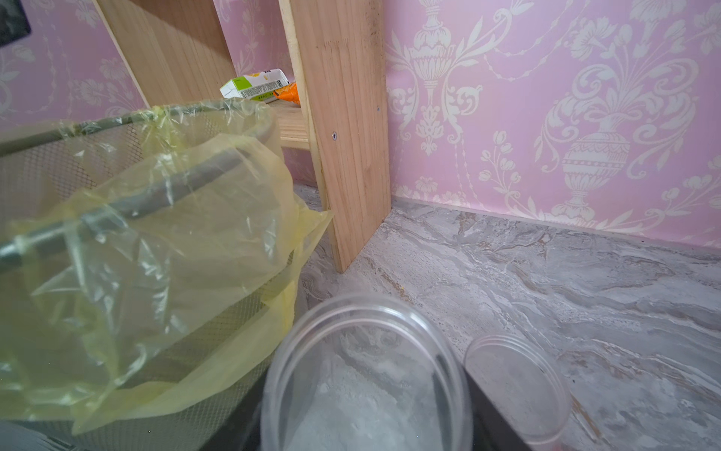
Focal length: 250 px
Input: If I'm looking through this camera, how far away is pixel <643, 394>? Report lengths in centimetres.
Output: 25.7 centimetres
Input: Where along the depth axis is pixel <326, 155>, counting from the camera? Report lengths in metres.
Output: 0.324 metres
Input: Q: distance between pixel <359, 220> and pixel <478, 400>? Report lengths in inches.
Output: 14.8 inches
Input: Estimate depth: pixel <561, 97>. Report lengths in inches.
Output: 15.7 inches
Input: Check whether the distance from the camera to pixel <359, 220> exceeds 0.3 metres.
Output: yes
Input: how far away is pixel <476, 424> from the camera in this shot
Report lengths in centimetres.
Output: 6.4 centimetres
